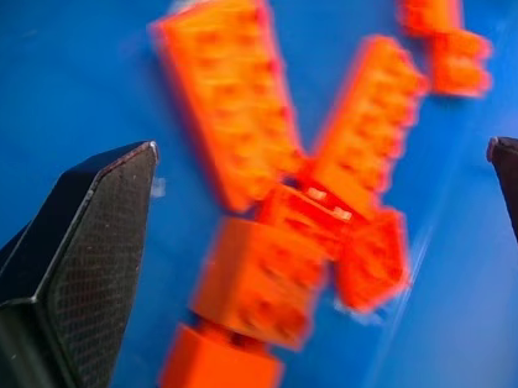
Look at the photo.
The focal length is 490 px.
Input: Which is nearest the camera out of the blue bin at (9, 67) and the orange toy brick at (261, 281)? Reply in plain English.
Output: The blue bin is in front.
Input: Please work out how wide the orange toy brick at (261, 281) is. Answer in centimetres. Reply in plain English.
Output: That'd be about 3.4 cm.
